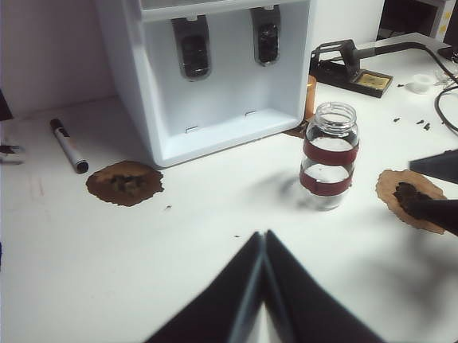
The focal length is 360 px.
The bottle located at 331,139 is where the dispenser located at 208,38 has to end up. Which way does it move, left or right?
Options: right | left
right
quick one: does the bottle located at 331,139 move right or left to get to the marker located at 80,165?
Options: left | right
left
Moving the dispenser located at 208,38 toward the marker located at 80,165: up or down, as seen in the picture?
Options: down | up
down
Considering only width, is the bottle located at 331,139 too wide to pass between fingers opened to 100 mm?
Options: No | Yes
No
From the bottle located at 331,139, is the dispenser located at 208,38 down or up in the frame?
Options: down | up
up
